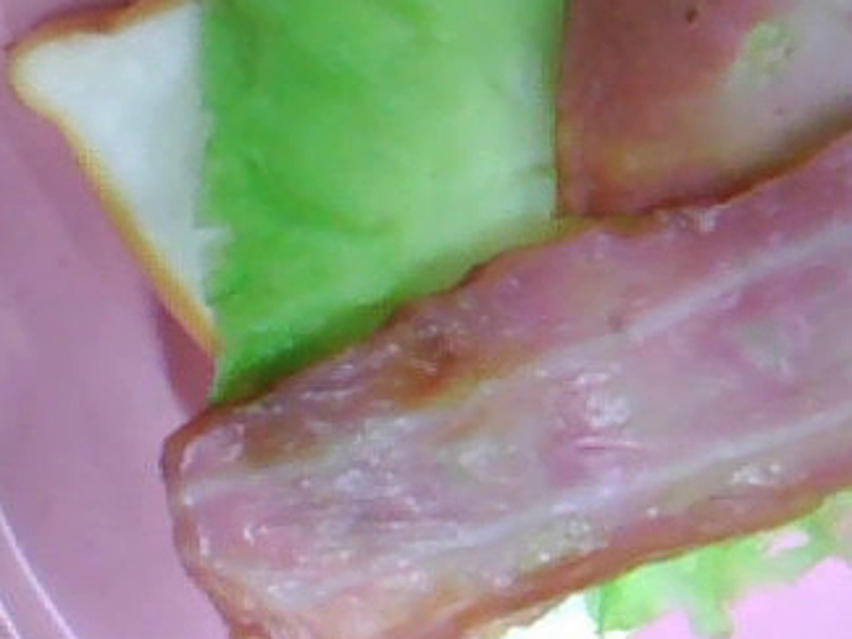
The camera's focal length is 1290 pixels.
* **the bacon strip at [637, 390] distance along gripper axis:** 3.9 centimetres
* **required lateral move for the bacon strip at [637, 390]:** right
